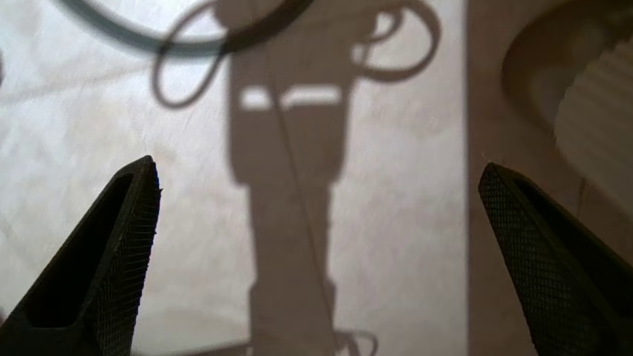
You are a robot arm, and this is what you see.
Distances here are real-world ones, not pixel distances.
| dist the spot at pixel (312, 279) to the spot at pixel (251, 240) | 0.092 m. |
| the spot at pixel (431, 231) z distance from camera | 0.552 m. |
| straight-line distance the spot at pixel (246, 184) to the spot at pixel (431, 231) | 0.216 m. |
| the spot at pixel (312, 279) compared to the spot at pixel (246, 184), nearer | The spot at pixel (246, 184). |
